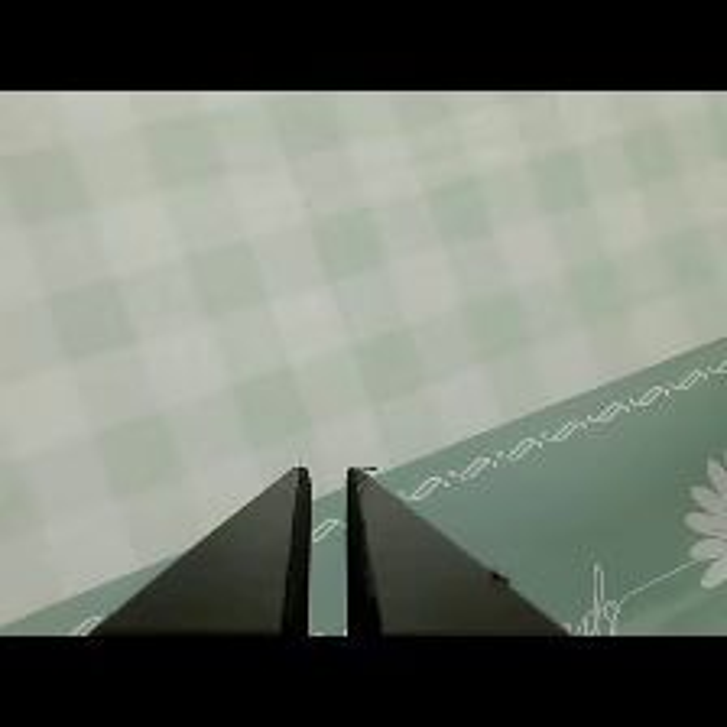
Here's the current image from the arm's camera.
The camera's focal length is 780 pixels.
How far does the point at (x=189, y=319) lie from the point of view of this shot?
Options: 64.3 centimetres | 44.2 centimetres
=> 44.2 centimetres
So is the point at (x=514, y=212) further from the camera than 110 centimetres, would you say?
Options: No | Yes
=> No
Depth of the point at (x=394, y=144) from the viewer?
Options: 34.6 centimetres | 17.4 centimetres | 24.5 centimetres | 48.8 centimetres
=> 48.8 centimetres
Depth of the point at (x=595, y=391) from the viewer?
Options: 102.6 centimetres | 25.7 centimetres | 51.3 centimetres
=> 51.3 centimetres
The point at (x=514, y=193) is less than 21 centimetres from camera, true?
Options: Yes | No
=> No
